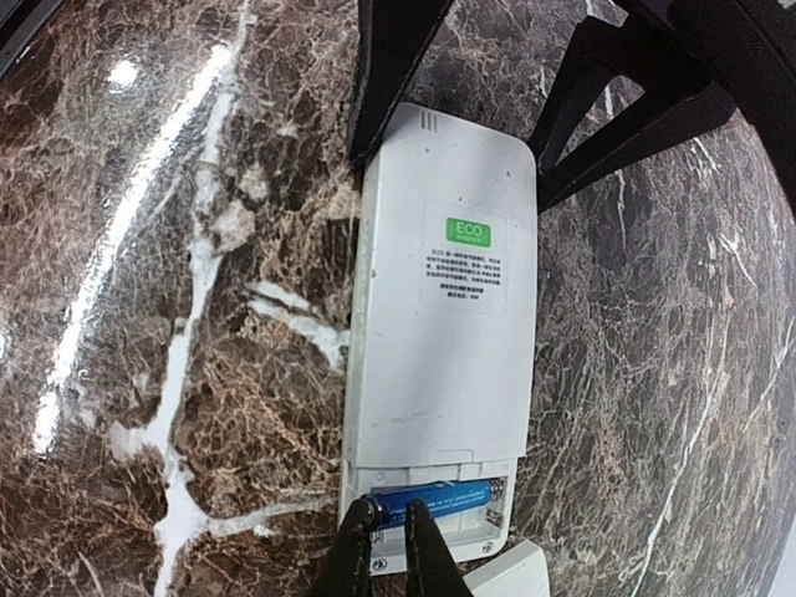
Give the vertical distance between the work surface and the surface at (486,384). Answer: 1.7 centimeters
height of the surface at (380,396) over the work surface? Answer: 1.7 centimeters
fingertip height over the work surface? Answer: 2.5 centimeters
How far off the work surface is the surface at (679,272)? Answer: 0.0 centimeters
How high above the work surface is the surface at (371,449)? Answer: 1.7 centimeters
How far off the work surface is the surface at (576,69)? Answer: 3.3 centimeters
